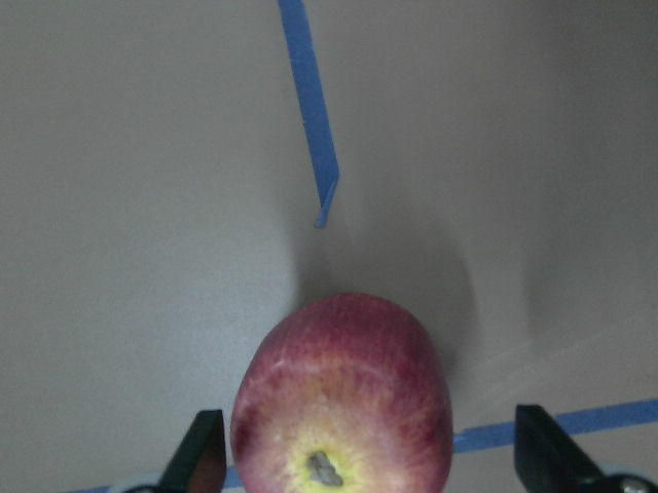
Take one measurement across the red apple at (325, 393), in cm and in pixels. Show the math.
Physical size ≈ 6.4 cm
Opposite edges: (239, 393), (447, 393)
Size in the image = 447 − 239 = 208 px
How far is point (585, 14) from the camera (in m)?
0.173
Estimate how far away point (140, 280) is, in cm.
20.1
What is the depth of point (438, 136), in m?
0.183
